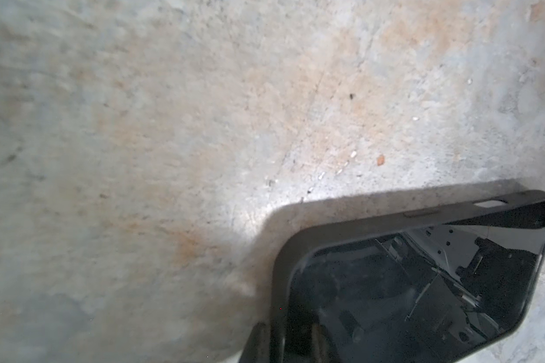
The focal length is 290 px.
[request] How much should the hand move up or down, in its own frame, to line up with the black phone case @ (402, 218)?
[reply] Up 2.5 centimeters.
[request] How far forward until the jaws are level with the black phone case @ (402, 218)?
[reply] 2.5 centimeters.
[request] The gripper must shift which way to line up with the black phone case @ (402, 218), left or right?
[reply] Right.
